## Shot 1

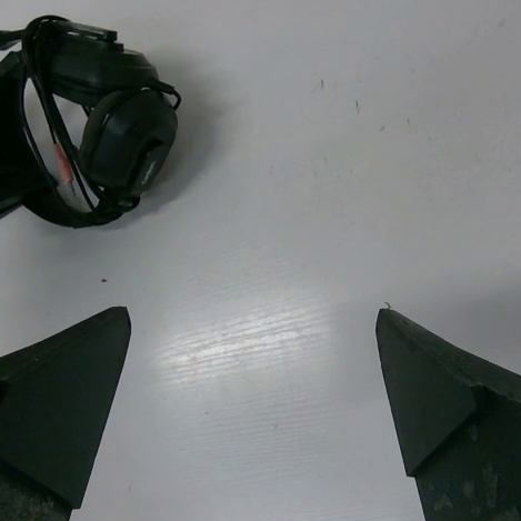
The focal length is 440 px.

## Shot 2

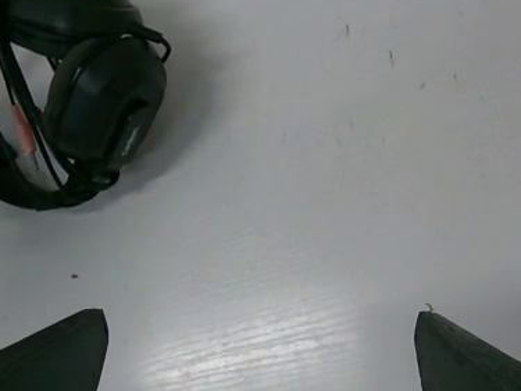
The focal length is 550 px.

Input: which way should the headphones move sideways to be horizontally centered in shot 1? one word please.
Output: right
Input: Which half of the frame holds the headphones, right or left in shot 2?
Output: left
